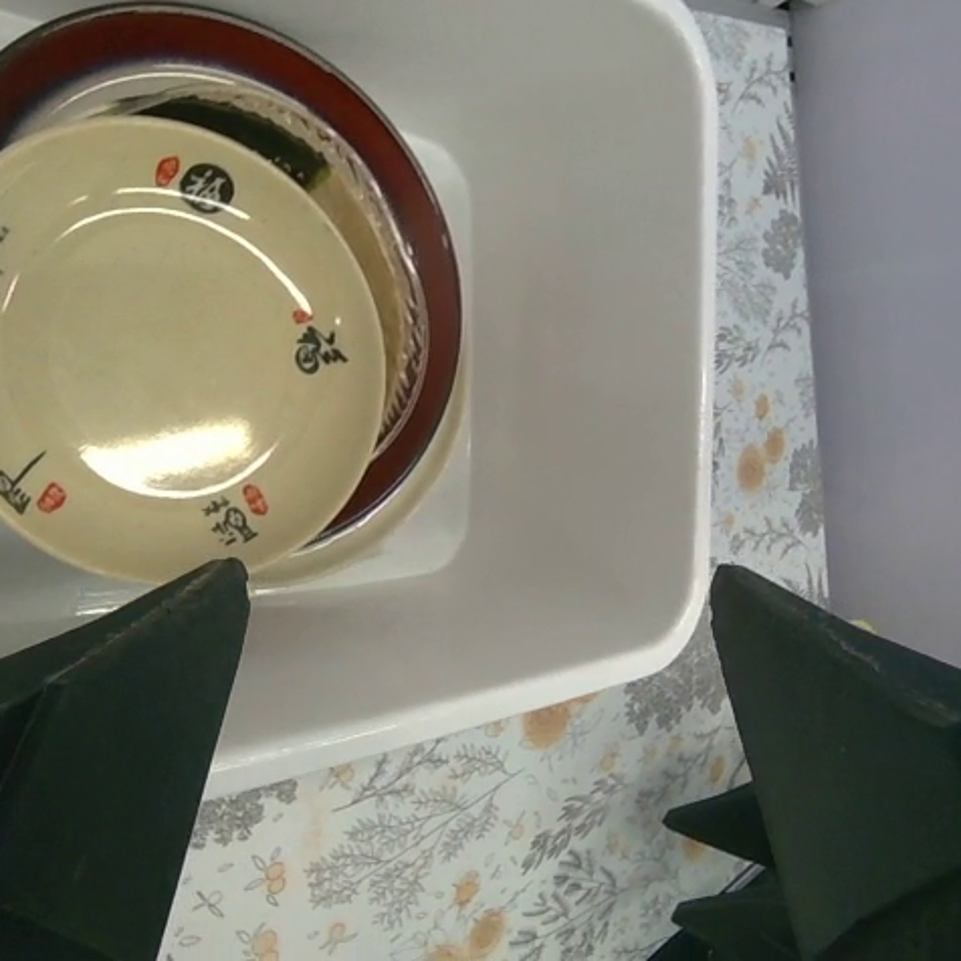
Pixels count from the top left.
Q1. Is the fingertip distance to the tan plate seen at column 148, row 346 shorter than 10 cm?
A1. nope

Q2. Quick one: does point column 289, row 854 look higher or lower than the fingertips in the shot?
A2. lower

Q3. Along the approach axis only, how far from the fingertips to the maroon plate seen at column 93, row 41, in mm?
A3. 193

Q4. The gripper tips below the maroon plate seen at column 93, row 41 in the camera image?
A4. yep

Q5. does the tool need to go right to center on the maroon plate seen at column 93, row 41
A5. nope

